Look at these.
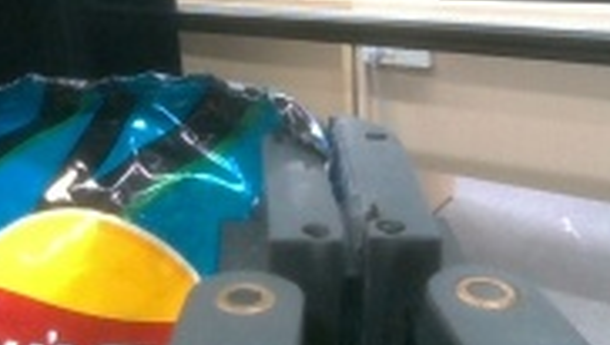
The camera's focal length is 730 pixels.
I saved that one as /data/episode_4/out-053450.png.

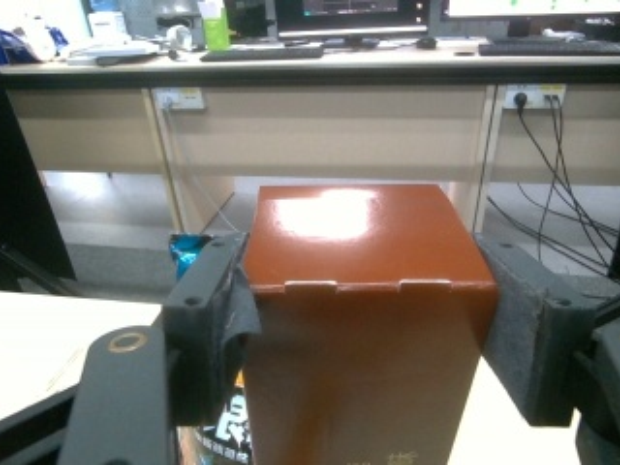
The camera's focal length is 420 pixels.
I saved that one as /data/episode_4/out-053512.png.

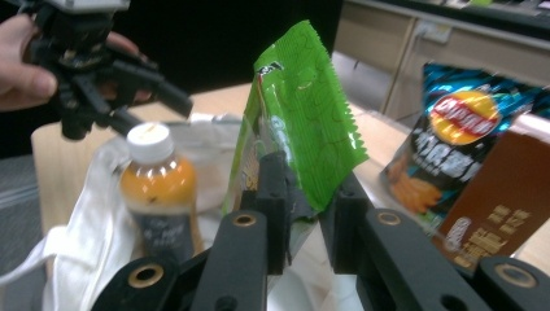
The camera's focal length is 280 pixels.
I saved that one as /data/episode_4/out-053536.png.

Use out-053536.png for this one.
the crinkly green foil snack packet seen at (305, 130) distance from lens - 10.2 cm
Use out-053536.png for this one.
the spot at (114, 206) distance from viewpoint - 25.0 cm
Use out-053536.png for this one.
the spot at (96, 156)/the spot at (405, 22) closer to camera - the spot at (96, 156)
